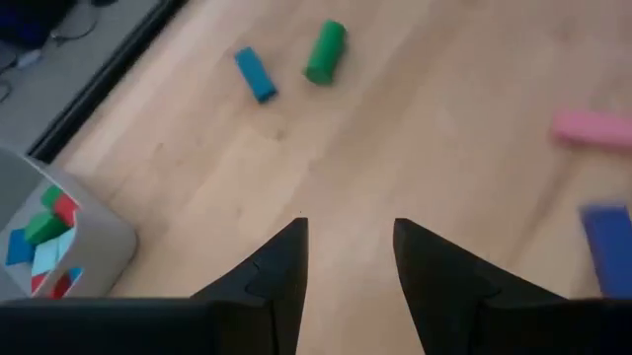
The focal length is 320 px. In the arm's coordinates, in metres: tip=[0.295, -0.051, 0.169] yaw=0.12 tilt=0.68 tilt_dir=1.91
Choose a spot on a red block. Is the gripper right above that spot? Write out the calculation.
Red block: at (64, 207)
Where the gripper would land: (367, 265)
Error right in the picture ~ -0.322 m
Error up in the picture ~ 0.062 m
Picture right, in the arm's axes = (cos(yaw), sin(yaw)) = (cos(0.12), sin(0.12)) = (0.993, 0.120)
Picture up, in the arm's axes = (-sin(yaw), cos(yaw)) = (-0.120, 0.993)
Move = error right * picture right + error up * picture up = -0.322 * (0.993, 0.120) + 0.062 * (-0.120, 0.993) = (-0.327, 0.023) m
Target = tip + move = (0.295, -0.051) + (-0.327, 0.023) = (-0.032, -0.028) m
Distance to move = sqrt((-0.327)**2 + 0.023**2) = 0.328 m
Lined up (within 0.02 m)? 0.328 >= 0.02, so no
